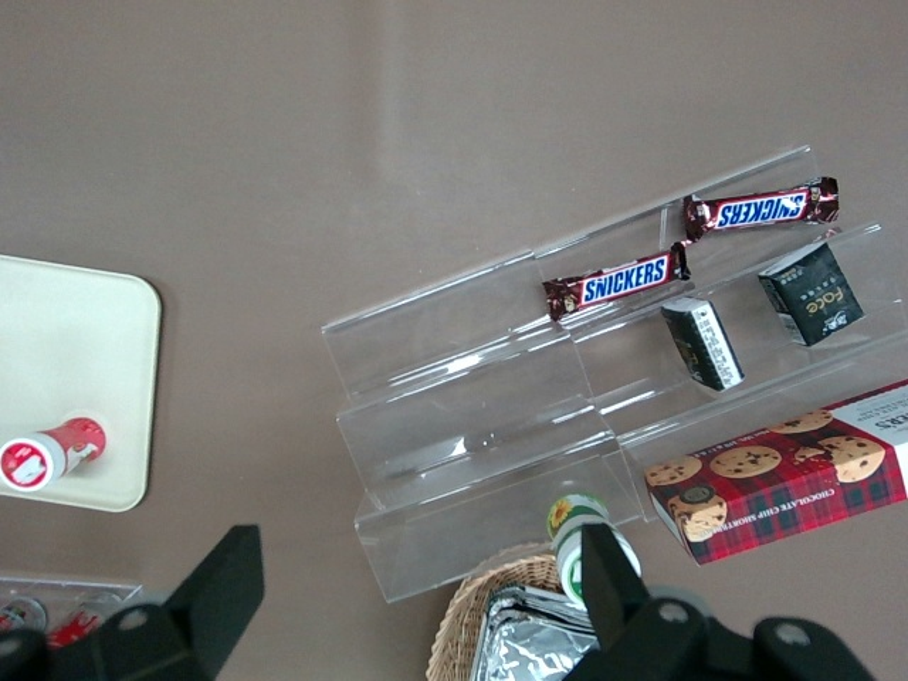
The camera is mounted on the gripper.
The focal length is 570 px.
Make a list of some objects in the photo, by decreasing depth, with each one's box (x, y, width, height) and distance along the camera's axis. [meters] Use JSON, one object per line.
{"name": "wicker basket", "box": [426, 553, 136, 128], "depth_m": 0.573}
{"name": "clear plastic container", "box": [323, 146, 585, 454], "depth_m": 0.566}
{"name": "silver foil package", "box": [471, 586, 126, 95], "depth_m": 0.526}
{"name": "Snickers candy bar", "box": [684, 177, 154, 64], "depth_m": 0.518}
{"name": "Snickers candy bar", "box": [543, 243, 147, 78], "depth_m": 0.511}
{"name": "small black box", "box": [758, 243, 106, 103], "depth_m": 0.466}
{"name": "small black box", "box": [661, 298, 82, 94], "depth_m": 0.466}

